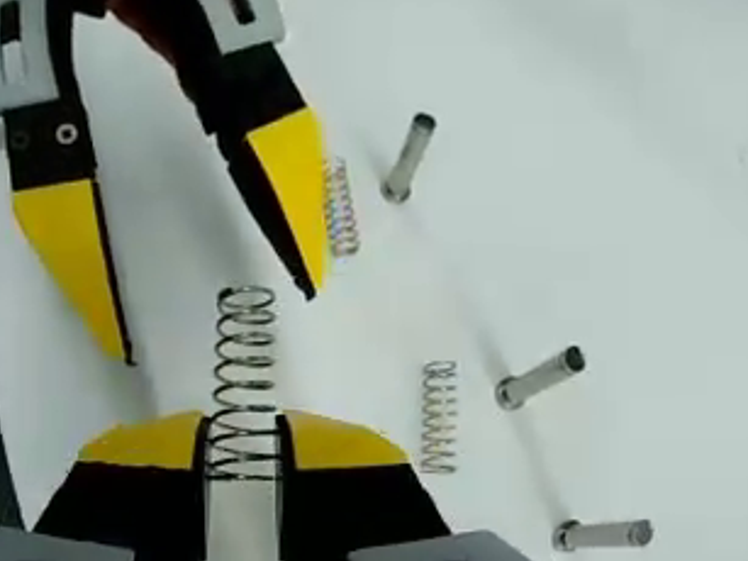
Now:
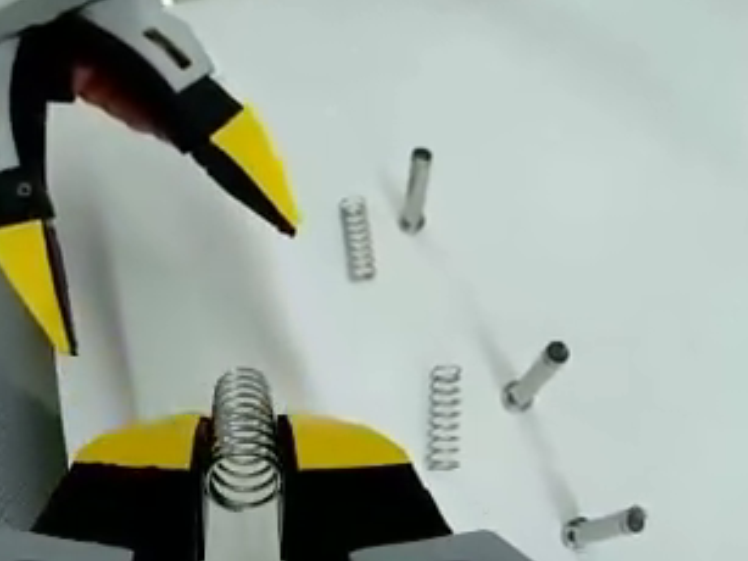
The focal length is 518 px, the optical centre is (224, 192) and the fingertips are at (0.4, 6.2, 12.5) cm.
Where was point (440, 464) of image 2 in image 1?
[436, 467]
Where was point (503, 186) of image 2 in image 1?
[493, 161]
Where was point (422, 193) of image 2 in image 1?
[415, 163]
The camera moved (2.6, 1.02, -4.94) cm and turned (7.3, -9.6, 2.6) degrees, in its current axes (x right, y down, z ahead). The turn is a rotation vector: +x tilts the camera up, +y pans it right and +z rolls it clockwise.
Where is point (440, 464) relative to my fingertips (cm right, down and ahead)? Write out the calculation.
Same point in image 1: (436, 467)
Lens distortion: large, but it has little effect on this depth
Corrected for the turn = (436, 467) rotated by (-7.3, 9.6, -2.6) degrees = (587, 577)
Parallax in x = 587 - 440 = 147 px
Pixels from centre = 587 - 224 = 363 px
Depth = (focal length · move right - pixels from centre · move ahead) / parallax = (518 · 2.6 - 363 · (-4.94)) / 147 = (1346.8 - (-1793.22)) / 147 = 3140.02 / 147 = 21.4 cm
Right of the camera ≈ 10.7 cm
Down from the camera ≈ 13.4 cm
Offset = (right, down, depth) - fingertips = (10.7, 13.4, 21.4) - (0.4, 6.2, 12.5) = (10.3, 7.2, 8.9) cm
Would closing now pinch that exact spot? no
